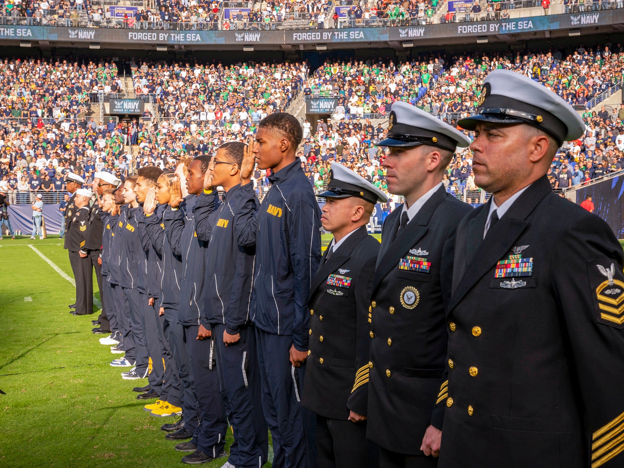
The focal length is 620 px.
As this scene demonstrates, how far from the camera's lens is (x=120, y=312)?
821cm

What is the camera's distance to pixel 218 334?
14.7ft

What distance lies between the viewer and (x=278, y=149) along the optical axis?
4149 millimetres

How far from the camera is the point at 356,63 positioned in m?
42.4

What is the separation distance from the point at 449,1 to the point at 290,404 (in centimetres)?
4285

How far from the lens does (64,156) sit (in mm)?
32228

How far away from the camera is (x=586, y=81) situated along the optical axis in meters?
34.7

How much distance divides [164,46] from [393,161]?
42833 mm

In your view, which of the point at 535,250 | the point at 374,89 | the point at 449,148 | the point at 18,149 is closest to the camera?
the point at 535,250

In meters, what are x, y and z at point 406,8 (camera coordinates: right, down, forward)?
(6.50, -15.48, 42.36)

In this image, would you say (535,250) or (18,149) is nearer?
(535,250)

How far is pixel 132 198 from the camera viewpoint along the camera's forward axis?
752 cm

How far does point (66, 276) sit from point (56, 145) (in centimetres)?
1990

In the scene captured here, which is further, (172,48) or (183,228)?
(172,48)

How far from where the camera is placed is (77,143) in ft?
109

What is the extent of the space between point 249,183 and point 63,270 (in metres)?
13.9

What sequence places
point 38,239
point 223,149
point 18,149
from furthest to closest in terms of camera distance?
point 18,149
point 38,239
point 223,149

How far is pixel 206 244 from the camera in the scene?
4.86m

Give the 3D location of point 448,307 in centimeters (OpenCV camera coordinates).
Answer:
(49, 26, 222)

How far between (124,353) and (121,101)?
32.0 metres

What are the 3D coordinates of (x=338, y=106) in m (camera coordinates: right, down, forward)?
(1.60, -7.88, 38.00)

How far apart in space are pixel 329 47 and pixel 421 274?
42603mm

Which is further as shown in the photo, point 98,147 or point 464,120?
point 98,147
